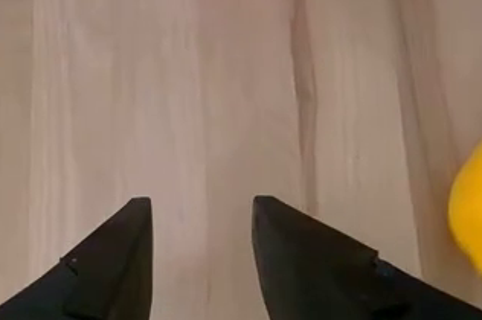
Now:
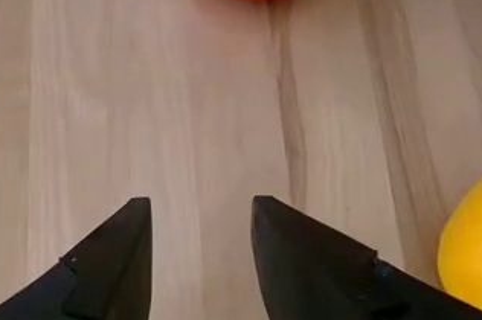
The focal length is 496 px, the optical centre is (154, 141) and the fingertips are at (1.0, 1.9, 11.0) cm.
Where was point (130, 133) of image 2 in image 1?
[136, 76]
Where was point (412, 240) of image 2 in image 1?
[423, 188]
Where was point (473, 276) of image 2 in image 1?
out of view
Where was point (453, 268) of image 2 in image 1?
[465, 215]
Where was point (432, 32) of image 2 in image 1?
out of view
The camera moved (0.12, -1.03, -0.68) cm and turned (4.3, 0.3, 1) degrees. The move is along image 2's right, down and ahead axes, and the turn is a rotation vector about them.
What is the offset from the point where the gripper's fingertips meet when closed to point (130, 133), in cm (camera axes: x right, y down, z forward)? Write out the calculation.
In image 1: (136, 76)
Lens distortion: small
Corrected for the turn = (136, 76) rotated by (-4.3, -0.3, -1) degrees = (133, 114)
Disparity in y = 114 - 133 = -19 px
Pixels from centre = 114 - 141 = -27 px
Depth = (focal length * move down - pixels from centre * move ahead) / disparity = (496 * (-1.03) - (-27) * (-0.68)) / (-19) = (-510.88 - 18.36) / (-19) = -529.24 / (-19) = 27.9 cm
Right of the camera = (x - centre x) * depth / focal length = (130 - 154) * 27.9 / 496 = -1.3 cm
Down from the camera = (y - centre y) * depth / focal length = (133 - 141) * 27.9 / 496 = -0.4 cm
Offset = (right, down, depth) - fingertips = (-1.3, -0.4, 27.9) - (1.0, 1.9, 11.0) = (-2.3, -2.3, 16.9) cm
Between the fingers? no
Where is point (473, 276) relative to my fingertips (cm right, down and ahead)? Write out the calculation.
In image 1: out of view, so can't triangulate
Depth: about 18.8 cm
Right of the camera = (x - centre x) * depth / focal length = (473 - 154) * 18.8 / 496 = 12.1 cm
Down from the camera = (y - centre y) * depth / focal length = (276 - 141) * 18.8 / 496 = 5.1 cm
Offset = (right, down, depth) - fingertips = (12.1, 5.1, 18.8) - (1.0, 1.9, 11.0) = (11.1, 3.2, 7.8) cm
Between the fingers? no
